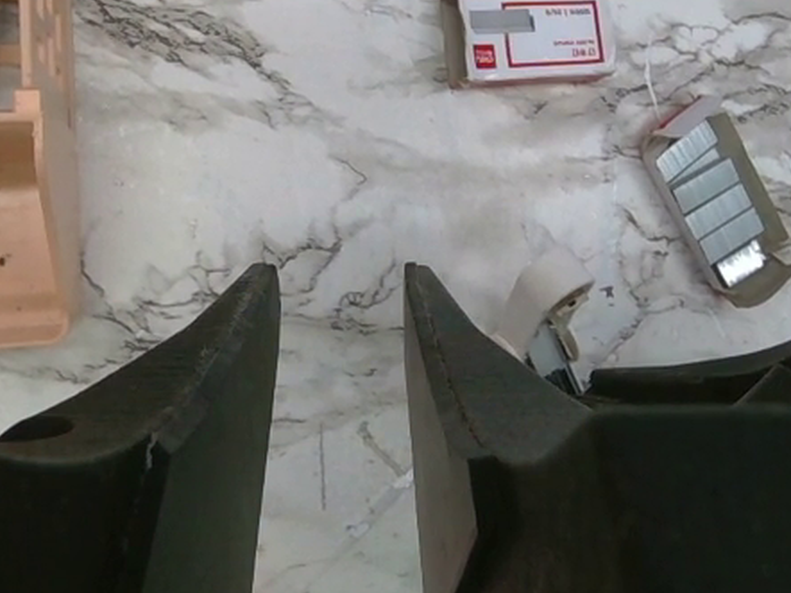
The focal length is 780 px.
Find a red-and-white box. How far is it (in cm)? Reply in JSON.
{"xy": [525, 34], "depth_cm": 31.5}
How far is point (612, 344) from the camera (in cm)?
33.3
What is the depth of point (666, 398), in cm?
25.4
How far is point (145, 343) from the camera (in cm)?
28.2
